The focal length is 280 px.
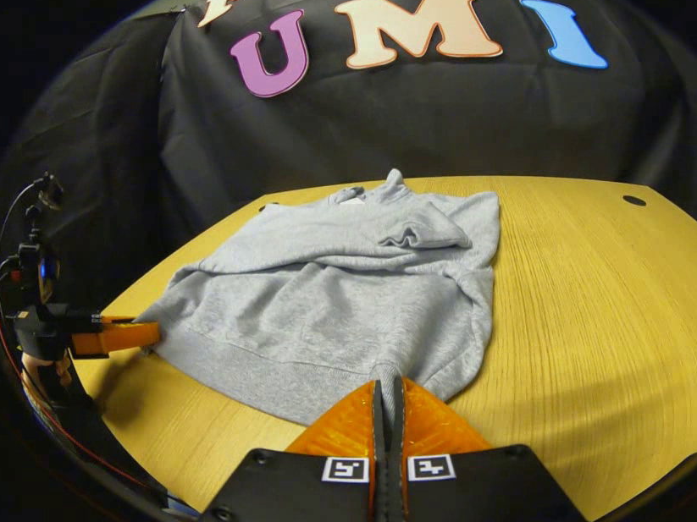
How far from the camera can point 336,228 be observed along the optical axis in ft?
1.29

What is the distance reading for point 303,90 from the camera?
575 mm

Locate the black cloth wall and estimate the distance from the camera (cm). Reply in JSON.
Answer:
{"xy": [396, 114], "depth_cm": 54.2}

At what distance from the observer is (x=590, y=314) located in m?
0.17

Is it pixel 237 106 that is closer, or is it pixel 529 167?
pixel 529 167

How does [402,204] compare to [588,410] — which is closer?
[588,410]

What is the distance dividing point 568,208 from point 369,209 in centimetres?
34.8

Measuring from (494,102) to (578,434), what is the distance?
652mm

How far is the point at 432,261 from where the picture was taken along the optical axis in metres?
0.28

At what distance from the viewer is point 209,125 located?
0.73 metres

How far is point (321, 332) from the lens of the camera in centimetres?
22.9

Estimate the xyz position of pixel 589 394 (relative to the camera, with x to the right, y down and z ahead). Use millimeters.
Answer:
(166, 111, 110)

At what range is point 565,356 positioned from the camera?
148mm

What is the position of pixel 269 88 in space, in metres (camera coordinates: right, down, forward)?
(-0.248, -0.548, 0.594)

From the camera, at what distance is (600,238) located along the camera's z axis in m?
0.25

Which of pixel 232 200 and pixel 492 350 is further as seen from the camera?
pixel 232 200

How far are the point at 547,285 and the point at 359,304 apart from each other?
0.19 metres

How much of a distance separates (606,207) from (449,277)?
38.4 cm
